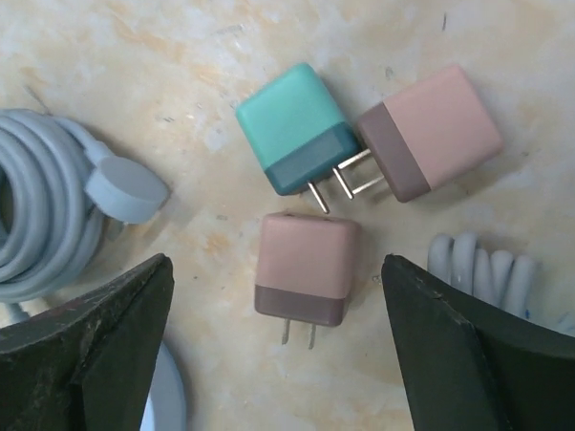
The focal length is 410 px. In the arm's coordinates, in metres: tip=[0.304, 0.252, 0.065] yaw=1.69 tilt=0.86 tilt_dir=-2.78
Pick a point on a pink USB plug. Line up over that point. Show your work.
Pink USB plug: at (309, 244)
Where the gripper would land: (301, 249)
Offset right in the picture ≈ 0.004 m
Offset up in the picture ≈ 0.003 m
Picture right, in the arm's axes = (cos(yaw), sin(yaw)) = (cos(1.69), sin(1.69)) = (-0.119, 0.993)
Picture up, in the arm's axes = (-sin(yaw), cos(yaw)) = (-0.993, -0.119)
Move = offset right × picture right + offset up × picture up = 0.004 × (-0.119, 0.993) + 0.003 × (-0.993, -0.119) = (-0.003, 0.004) m
Target = tip + move = (0.304, 0.252) + (-0.003, 0.004) = (0.301, 0.256) m
Length of the move = √((-0.003)² + 0.004²) = 0.005 m
Lined up before the move (within 0.02 m)? 0.005 < 0.02, so yes
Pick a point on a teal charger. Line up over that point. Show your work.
Teal charger: at (292, 120)
Where the gripper would land: (301, 249)
Offset right in the picture ≈ -0.004 m
Offset up in the picture ≈ 0.055 m
Picture right, in the arm's axes = (cos(yaw), sin(yaw)) = (cos(1.69), sin(1.69)) = (-0.119, 0.993)
Picture up, in the arm's axes = (-sin(yaw), cos(yaw)) = (-0.993, -0.119)
Move = offset right × picture right + offset up × picture up = -0.004 × (-0.119, 0.993) + 0.055 × (-0.993, -0.119) = (-0.054, -0.011) m
Target = tip + move = (0.304, 0.252) + (-0.054, -0.011) = (0.250, 0.241) m
Length of the move = √((-0.054)² + (-0.011)²) = 0.055 m
Lined up before the move (within 0.02 m)? 0.055 ≥ 0.02, so no
